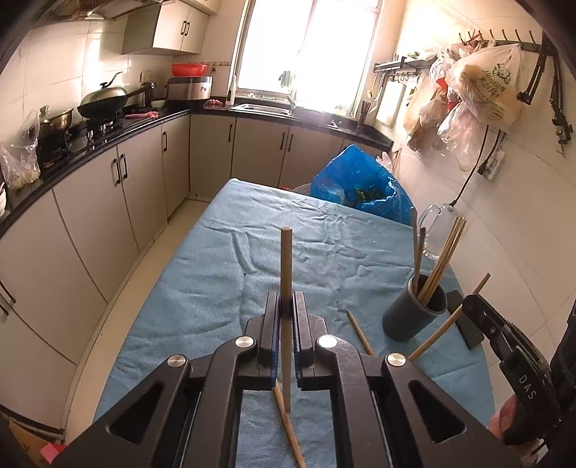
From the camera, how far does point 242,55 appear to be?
146.3 cm

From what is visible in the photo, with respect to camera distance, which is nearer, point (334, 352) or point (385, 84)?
point (334, 352)

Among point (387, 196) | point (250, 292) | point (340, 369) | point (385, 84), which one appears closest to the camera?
point (340, 369)

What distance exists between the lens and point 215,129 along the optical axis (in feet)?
4.49

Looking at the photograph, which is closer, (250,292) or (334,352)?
(334,352)

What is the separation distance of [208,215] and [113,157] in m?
0.71

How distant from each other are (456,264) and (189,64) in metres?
2.14

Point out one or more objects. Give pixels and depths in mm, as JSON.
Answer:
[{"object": "blue cloth", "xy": [216, 270], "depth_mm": 371}]

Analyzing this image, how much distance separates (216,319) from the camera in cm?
30.1

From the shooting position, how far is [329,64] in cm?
147.9

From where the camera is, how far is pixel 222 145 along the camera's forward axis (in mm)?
1447

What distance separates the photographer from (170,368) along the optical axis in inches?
2.37

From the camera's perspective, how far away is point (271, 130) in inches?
53.42

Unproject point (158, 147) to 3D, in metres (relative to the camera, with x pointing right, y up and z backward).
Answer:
(-0.747, 0.550, -1.054)

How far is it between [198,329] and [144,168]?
3.600 feet

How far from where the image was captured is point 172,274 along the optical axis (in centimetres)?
33.9

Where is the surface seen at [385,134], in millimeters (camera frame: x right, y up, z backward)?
(762, 816, -1425)

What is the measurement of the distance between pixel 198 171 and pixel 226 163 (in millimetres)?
257
